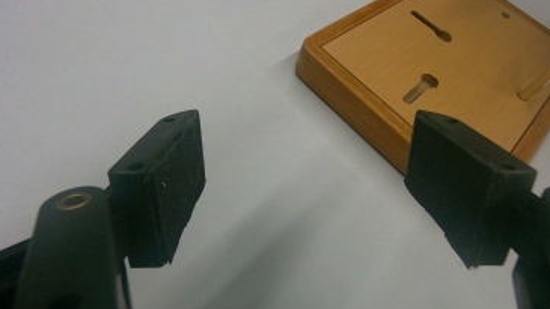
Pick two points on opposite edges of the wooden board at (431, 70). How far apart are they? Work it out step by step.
Physical size: about 12.4 cm
Edge pixels: (352, 15), (538, 144)
Size in pixels = sqrt((538 - 352)^2 + (144 - 15)^2) = 226 px
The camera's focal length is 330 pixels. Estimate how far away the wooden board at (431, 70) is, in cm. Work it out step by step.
Distance = focal length * physical size / size in pixels = 330 * 12.4 / 226 = 18.1 cm
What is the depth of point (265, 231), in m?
0.138
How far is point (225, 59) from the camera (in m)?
0.184
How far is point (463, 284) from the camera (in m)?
0.144
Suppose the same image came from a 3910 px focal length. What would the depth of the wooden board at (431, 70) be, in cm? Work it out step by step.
Distance = focal length * physical size / size in pixels = 3910 * 12.4 / 226 = 214.5 cm
